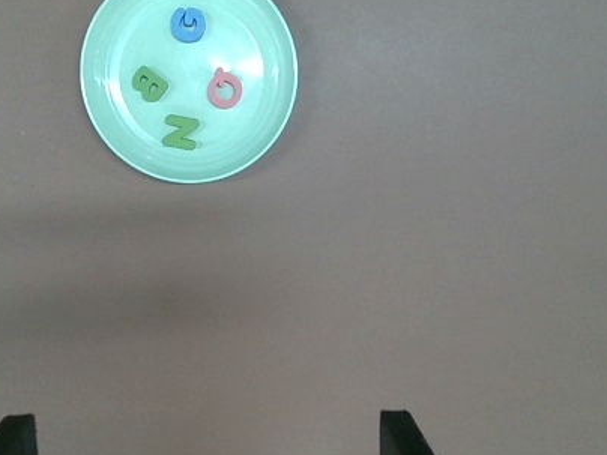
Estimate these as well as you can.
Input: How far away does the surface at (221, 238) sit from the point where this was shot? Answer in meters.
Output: 0.569 meters
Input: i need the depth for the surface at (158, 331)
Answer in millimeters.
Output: 580 millimeters
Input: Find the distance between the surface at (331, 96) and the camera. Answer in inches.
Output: 21.8 inches
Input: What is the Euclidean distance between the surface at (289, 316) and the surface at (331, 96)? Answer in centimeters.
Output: 21.9 centimeters
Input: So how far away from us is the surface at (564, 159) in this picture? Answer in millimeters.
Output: 581 millimeters
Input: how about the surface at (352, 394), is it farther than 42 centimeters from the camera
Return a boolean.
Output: true
